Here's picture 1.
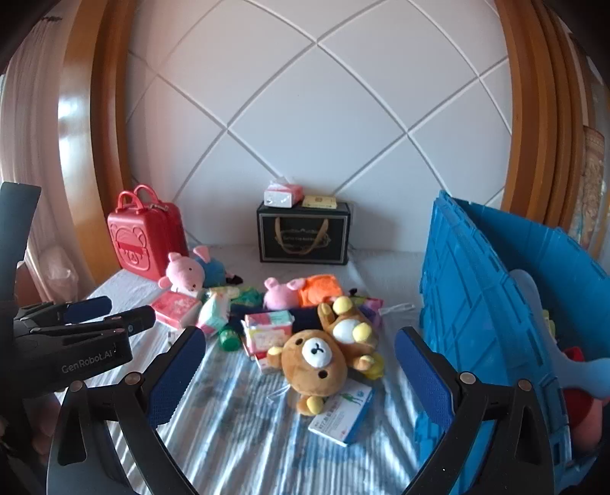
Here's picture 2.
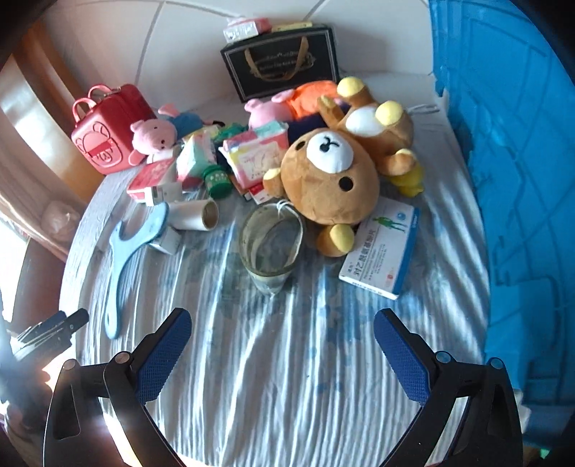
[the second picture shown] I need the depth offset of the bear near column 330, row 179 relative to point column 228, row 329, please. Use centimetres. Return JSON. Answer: {"result_cm": -4.1}
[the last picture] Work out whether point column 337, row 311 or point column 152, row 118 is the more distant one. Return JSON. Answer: {"result": "point column 152, row 118"}
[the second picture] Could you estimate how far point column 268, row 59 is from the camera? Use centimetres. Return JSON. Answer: {"result_cm": 39.4}
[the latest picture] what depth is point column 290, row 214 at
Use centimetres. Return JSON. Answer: {"result_cm": 26.7}
